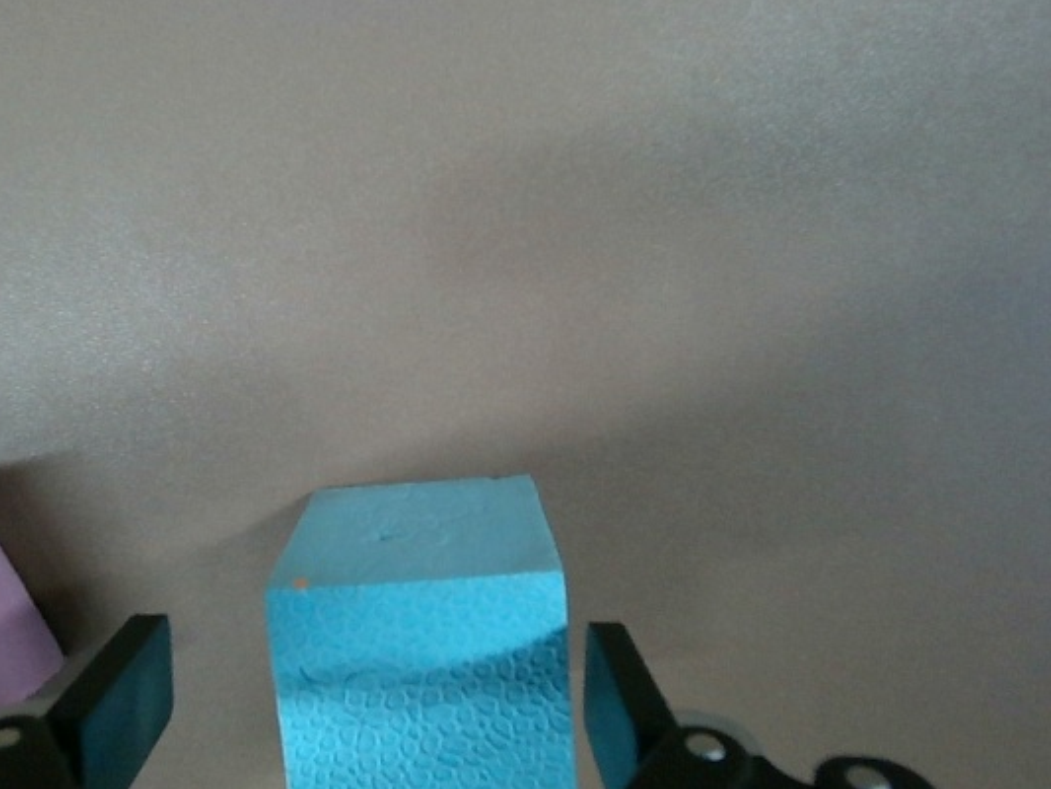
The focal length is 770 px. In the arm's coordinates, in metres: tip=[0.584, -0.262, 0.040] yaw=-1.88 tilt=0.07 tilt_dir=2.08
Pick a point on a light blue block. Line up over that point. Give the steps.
Light blue block: pixel (417, 584)
Where the gripper would land: (378, 664)
Error right in the picture ≈ 0.009 m
Error up in the picture ≈ 0.023 m
Picture right, in the arm's axes = (cos(yaw), sin(yaw)) = (cos(-1.88), sin(-1.88)) = (-0.304, -0.953)
Picture up, in the arm's axes = (-sin(yaw), cos(yaw)) = (0.953, -0.304)
Move = error right · picture right + error up · picture up = 0.009 · (-0.304, -0.953) + 0.023 · (0.953, -0.304) = (0.019, -0.016) m
Target = tip + move = (0.584, -0.262) + (0.019, -0.016) = (0.603, -0.278) m
Distance to move = √(0.019² + (-0.016)²) = 0.025 m
Already lined up (within 0.02 m)? 0.025 ≥ 0.02, so no
